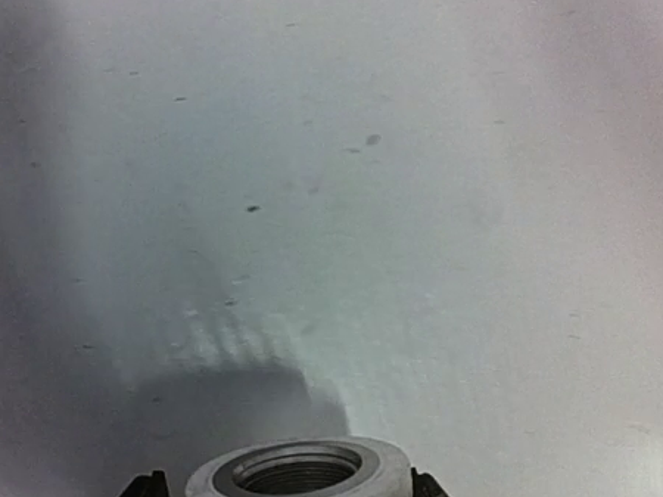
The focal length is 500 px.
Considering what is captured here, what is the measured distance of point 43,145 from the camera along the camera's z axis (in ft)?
0.285

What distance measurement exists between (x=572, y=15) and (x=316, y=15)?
4.18 inches

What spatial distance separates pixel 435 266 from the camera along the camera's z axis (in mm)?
126

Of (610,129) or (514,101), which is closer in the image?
(514,101)

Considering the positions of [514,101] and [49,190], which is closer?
[49,190]

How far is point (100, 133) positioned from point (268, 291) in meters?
0.049

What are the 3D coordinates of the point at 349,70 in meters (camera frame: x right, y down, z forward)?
(0.005, -0.043, 0.116)

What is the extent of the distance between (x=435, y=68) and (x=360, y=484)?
103 mm

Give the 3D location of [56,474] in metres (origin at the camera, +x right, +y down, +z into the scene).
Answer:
(-0.057, 0.048, 0.087)

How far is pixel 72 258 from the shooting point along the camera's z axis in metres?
0.090

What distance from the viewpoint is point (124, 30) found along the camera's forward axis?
93mm

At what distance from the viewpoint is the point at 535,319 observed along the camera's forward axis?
0.143 meters

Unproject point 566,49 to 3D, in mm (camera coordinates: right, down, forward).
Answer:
(83, -68, 153)

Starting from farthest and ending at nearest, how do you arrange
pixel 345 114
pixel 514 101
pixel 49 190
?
pixel 514 101 → pixel 345 114 → pixel 49 190

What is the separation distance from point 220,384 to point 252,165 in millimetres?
47

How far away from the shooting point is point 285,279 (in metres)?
0.109

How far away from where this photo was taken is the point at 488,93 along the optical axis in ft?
0.445

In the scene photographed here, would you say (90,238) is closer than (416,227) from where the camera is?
Yes

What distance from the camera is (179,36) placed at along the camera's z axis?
0.323 feet

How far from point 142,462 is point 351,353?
5.4 centimetres

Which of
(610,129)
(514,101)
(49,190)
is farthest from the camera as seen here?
(610,129)

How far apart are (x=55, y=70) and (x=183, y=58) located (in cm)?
2.8

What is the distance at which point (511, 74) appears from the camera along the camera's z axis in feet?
0.460
